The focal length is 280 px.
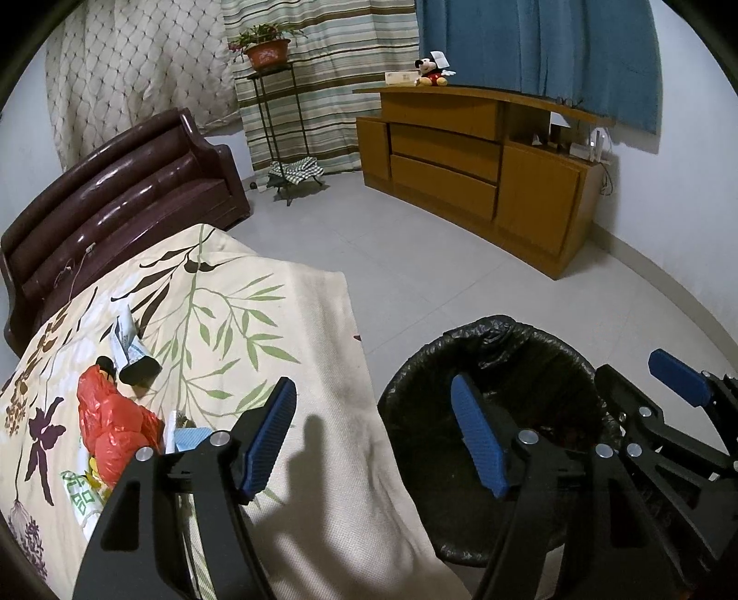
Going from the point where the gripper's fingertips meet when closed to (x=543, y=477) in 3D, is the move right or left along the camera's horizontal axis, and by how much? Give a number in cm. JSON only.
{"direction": "right", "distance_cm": 4.5}

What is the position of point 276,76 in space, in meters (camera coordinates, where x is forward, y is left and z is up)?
(1.325, 0.645, 1.561)

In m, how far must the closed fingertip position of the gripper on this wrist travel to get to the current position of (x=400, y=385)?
0.154

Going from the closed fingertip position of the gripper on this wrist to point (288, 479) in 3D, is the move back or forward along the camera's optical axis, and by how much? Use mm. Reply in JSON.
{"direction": "back", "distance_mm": 21}

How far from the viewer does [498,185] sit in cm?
99.7

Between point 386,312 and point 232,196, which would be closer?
point 386,312

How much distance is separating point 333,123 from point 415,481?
6.992 ft

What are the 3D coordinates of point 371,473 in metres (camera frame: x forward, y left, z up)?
(0.125, 0.001, -0.081)

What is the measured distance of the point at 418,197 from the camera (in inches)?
56.97

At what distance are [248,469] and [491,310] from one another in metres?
0.988

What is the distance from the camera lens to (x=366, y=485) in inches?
4.50

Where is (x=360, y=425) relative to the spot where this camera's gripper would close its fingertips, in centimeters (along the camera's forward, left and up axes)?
(1.9, 0.7, -3.0)

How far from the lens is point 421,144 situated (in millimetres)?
1186

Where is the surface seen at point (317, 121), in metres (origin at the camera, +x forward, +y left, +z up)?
(1.662, 0.395, 1.344)

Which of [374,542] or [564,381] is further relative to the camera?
[564,381]

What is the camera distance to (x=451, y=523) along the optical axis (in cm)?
19.6

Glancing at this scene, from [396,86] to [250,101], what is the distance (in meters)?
1.268

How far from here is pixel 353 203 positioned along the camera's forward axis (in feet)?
5.325

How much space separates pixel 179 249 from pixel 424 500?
430 millimetres

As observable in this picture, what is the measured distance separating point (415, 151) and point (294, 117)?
98.4cm

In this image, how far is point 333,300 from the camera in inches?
9.00

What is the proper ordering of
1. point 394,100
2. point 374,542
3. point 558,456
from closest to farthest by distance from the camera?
point 558,456 < point 374,542 < point 394,100

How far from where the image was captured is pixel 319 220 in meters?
1.535

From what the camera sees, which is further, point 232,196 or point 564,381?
point 232,196

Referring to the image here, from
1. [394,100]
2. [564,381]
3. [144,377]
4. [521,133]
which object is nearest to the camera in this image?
[144,377]

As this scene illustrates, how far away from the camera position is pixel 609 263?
1048 mm

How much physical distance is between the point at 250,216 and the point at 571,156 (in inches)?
72.83
